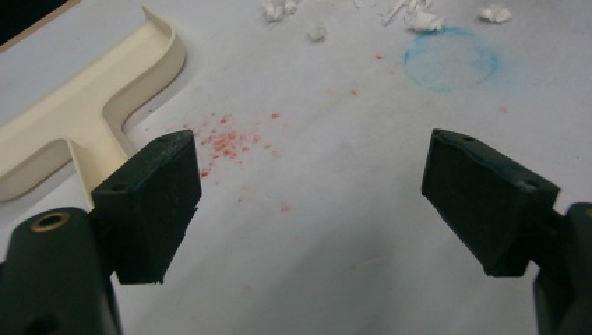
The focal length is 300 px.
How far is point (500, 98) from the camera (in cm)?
14.2
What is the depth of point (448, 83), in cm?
15.4
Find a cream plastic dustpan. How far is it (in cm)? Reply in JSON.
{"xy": [66, 129], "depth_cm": 22.1}
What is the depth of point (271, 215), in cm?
14.3
